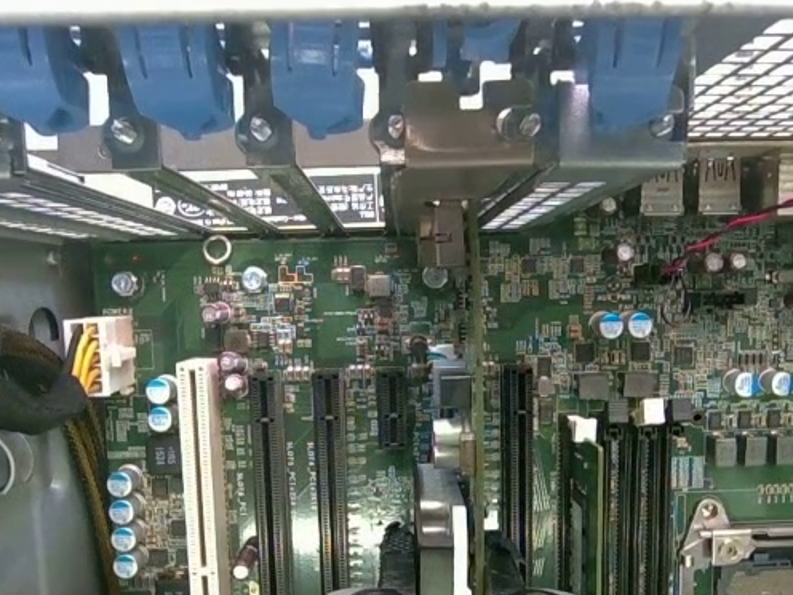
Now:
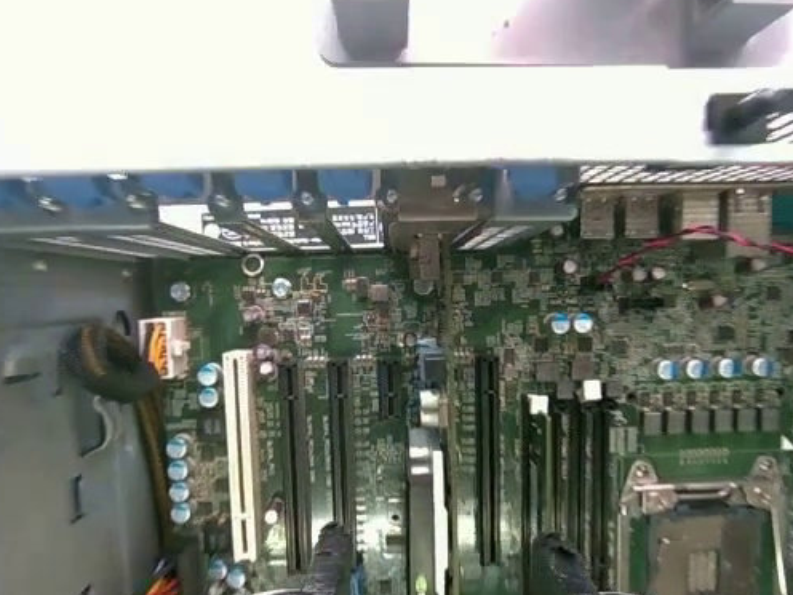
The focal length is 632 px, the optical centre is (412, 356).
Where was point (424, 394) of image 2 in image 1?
[440, 423]
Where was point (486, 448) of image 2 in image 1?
[515, 484]
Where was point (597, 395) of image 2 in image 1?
[659, 418]
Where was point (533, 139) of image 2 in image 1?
out of view
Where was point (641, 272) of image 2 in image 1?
[717, 260]
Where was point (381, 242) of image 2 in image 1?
[382, 220]
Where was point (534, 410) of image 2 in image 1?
[579, 437]
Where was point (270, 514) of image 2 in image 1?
[240, 567]
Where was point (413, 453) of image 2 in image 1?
[425, 502]
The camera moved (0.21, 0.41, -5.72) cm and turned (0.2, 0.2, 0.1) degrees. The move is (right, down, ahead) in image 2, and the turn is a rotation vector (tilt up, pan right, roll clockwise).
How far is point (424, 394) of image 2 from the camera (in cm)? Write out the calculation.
In image 1: (440, 423)
Lens distortion: small
Without the rotation = (440, 423) rotated by (-0.2, -0.2, -0.1) degrees = (438, 425)
Disparity in y = 425 - 394 = 31 px
Pixels from centre = 425 - 356 = 69 px
Depth = (focal length · move down - pixels from centre · move ahead) / disparity = (632 · 0.41 - 69 · (-5.72)) / 31 = (259.12 - (-394.68)) / 31 = 653.8 / 31 = 21.1 cm
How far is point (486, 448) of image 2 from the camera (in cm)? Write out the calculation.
In image 1: (515, 484)
Lens distortion: small
Without the rotation = (515, 484) rotated by (-0.2, -0.2, -0.1) degrees = (513, 486)
Disparity in y = 486 - 448 = 38 px
Pixels from centre = 486 - 356 = 130 px
Depth = (focal length · move down - pixels from centre · move ahead) / disparity = (632 · 0.41 - 130 · (-5.72)) / 38 = (259.12 - (-743.6)) / 38 = 1002.72 / 38 = 26.4 cm
